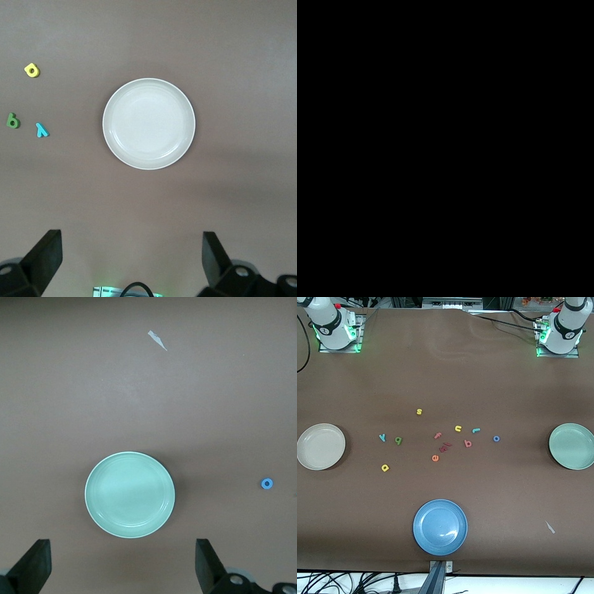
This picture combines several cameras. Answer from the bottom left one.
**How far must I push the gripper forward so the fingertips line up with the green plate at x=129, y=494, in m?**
approximately 0.389 metres

